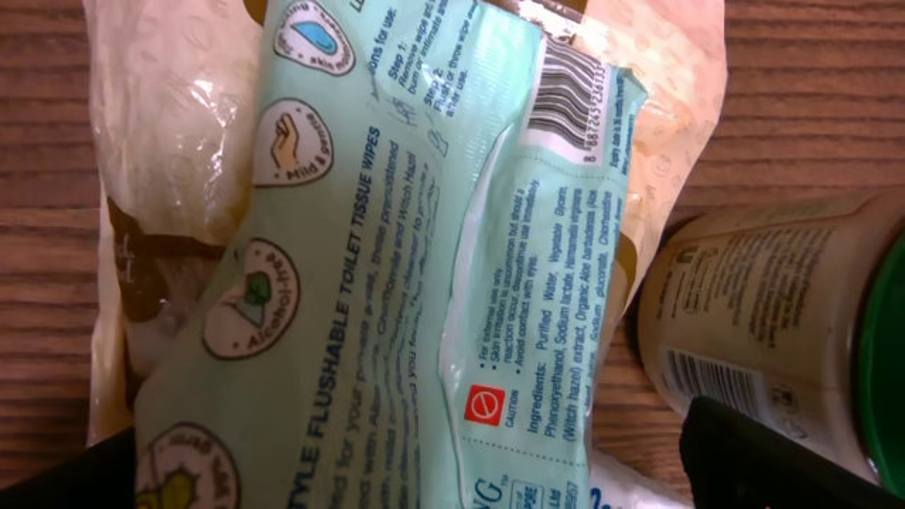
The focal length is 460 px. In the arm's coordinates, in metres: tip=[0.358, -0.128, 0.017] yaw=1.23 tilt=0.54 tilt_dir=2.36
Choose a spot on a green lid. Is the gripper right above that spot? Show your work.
Green lid: at (881, 354)
Spot straight below the gripper: (425, 386)
Gap right in the image ≈ 0.060 m
Gap up in the image ≈ 0.018 m
Image right, in the arm's axes = (cos(yaw), sin(yaw)) = (cos(1.23), sin(1.23)) = (0.334, 0.942)
Image up, in the arm's axes = (-sin(yaw), cos(yaw)) = (-0.942, 0.334)
Move = gap right × image right + gap up × image up = 0.060 × (0.334, 0.942) + 0.018 × (-0.942, 0.334) = (0.003, 0.063) m
New position = tip + move = (0.358, -0.128) + (0.003, 0.063) = (0.361, -0.065) m
Distance to move = √(0.003² + 0.063²) = 0.063 m
Lined up (within 0.02 m)? 0.063 ≥ 0.02, so no
